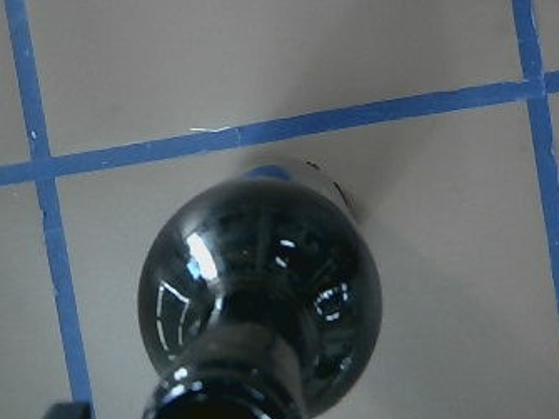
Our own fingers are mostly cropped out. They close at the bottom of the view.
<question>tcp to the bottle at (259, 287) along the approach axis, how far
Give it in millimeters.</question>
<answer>roughly 37 mm</answer>
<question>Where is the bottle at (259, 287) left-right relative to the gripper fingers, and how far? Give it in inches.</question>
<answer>left: 0.5 in</answer>
